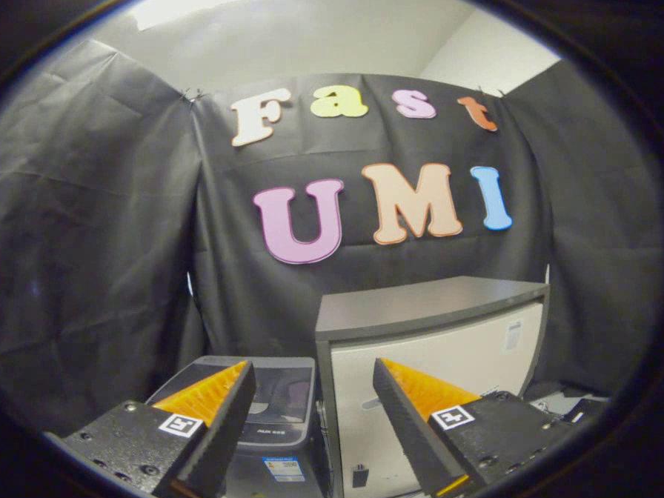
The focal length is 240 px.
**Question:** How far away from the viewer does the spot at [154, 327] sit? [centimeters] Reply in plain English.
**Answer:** 53.0 cm, roughly.

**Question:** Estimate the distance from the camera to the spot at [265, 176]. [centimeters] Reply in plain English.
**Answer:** Its depth is about 78.2 cm.

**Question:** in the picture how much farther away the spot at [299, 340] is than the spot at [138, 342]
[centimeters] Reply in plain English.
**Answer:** The gap is 32.4 cm.

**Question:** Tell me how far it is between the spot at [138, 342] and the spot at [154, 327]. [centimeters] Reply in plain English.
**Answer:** I get 8.2 cm.

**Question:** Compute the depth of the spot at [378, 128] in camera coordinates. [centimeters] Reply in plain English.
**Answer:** About 77.8 cm.

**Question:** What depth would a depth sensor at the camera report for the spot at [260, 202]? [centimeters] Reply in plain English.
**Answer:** Roughly 78.7 cm.

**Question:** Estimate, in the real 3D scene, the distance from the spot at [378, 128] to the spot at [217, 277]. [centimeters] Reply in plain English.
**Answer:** Best guess: 83.4 cm.

